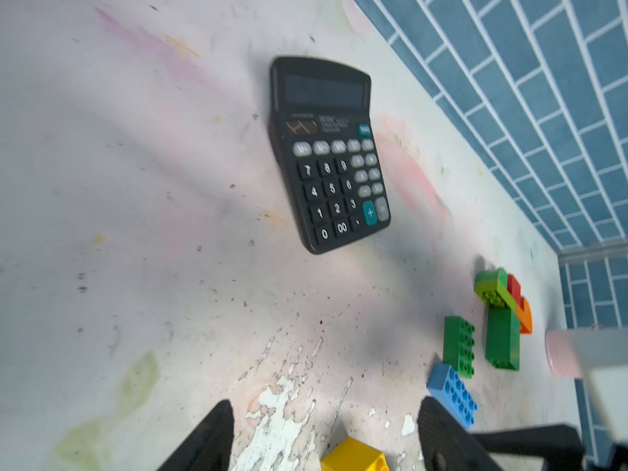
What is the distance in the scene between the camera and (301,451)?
184 millimetres

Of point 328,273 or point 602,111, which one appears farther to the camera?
point 602,111

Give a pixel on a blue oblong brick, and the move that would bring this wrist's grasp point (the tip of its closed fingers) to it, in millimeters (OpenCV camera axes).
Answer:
[452, 393], offset (141, 100, 169)

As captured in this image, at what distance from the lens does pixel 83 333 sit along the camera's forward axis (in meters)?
0.139

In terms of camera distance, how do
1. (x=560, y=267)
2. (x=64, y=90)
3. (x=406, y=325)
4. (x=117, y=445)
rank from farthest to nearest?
1. (x=560, y=267)
2. (x=406, y=325)
3. (x=64, y=90)
4. (x=117, y=445)

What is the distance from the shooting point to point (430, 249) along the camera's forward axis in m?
0.344

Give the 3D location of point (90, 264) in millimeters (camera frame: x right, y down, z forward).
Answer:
(-120, 15, 148)

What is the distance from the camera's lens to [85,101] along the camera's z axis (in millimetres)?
167

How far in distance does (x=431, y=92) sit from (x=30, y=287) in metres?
0.539

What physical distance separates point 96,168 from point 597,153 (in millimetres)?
749

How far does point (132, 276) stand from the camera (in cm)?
15.7

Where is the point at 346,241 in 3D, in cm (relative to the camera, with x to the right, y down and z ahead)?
(3.0, 0.7, 24.2)

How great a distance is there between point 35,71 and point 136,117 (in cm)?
4.6

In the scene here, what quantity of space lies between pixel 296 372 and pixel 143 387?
0.098 m

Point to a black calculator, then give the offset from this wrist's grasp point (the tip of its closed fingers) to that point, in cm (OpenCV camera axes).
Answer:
(327, 154), offset (0.7, -12.2, 14.6)

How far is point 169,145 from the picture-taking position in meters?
0.187

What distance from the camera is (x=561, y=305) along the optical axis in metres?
0.640

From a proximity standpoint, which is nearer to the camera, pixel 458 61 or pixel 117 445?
pixel 117 445

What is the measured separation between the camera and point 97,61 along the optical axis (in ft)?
0.578

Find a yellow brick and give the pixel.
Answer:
(354, 459)
